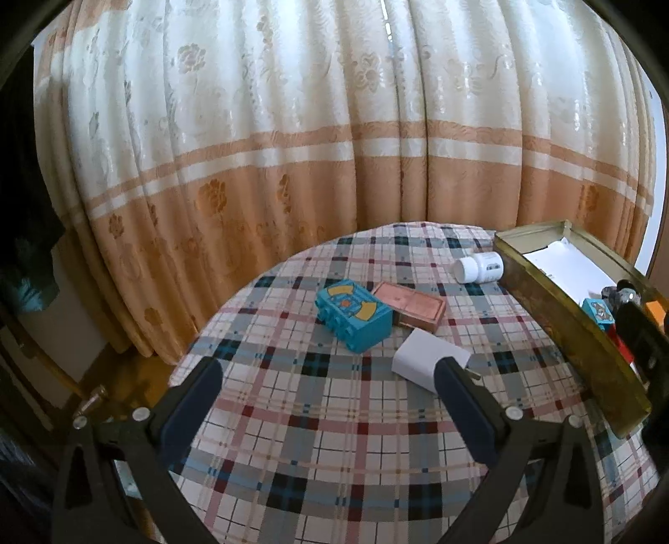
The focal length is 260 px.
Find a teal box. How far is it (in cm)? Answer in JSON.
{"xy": [349, 310], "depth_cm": 21.1}
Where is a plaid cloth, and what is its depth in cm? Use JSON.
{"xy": [314, 445], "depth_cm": 14.5}
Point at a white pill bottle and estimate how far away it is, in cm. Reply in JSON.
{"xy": [479, 267], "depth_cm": 25.0}
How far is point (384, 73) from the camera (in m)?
0.313
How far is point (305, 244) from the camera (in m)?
0.580
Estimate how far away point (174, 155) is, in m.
0.423
